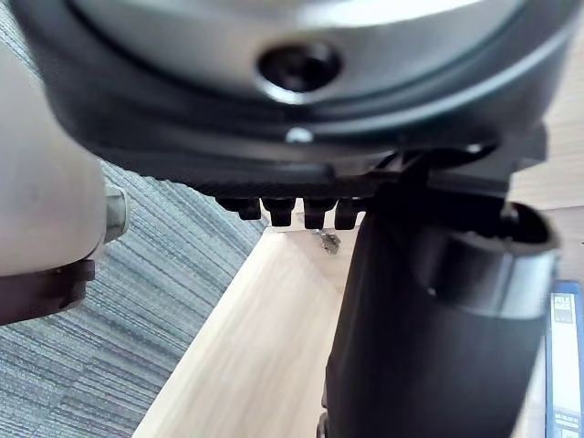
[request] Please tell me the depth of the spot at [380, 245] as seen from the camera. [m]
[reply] about 0.057m
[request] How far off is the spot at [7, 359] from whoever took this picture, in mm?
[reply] about 314mm
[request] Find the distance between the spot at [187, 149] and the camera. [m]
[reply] about 0.054m
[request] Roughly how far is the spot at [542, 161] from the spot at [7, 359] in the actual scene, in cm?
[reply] about 50.3cm
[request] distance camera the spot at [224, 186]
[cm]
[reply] about 8.0cm
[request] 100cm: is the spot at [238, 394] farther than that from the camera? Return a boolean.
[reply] false
